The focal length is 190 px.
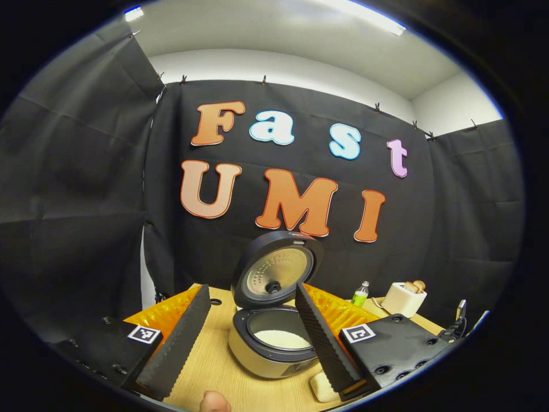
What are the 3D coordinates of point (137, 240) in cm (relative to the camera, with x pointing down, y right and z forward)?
(21.8, -74.5, 78.3)

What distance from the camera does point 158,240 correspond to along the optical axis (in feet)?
2.838

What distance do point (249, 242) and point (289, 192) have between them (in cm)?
32.7

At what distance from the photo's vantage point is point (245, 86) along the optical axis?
34.56 inches

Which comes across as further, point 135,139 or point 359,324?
point 135,139

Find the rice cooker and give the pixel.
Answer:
(267, 359)

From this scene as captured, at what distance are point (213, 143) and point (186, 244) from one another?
2.040 ft

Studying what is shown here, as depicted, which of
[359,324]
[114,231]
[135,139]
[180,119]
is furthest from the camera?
[180,119]

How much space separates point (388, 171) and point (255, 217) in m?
0.788

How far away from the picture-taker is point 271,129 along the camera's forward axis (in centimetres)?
87.5

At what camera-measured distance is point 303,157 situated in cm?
88.1

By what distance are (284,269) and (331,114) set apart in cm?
96.6

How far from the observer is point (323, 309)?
0.326 feet

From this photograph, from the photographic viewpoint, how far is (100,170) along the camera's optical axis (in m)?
0.487

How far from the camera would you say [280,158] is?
87.4 centimetres

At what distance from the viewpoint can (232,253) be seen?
2.801ft

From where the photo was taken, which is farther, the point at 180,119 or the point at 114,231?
the point at 180,119

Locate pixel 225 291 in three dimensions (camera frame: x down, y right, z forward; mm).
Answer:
(485, -229, 795)
